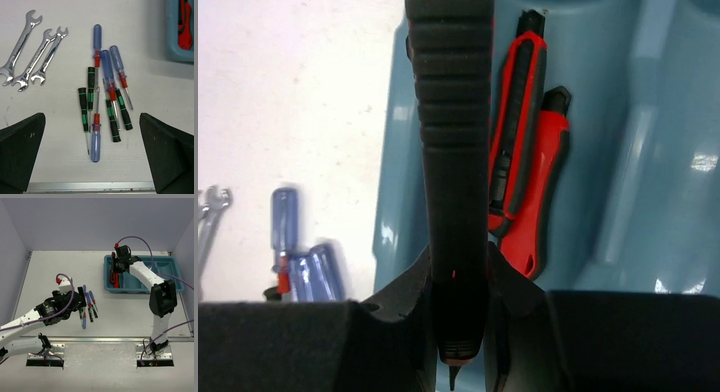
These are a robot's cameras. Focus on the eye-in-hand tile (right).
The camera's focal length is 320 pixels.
Query: How far in the gripper's pointing direction does the teal tray @ (392, 204) lie beyond the fingertips? In metres, please. Roughly is fine. Reply in plain English.
Result: The forward offset of the teal tray @ (392, 204) from the gripper's fingertips along the gripper's axis is 0.04 m.
Query: Say whether the teal tray @ (392, 204) is left of the gripper.
Result: yep
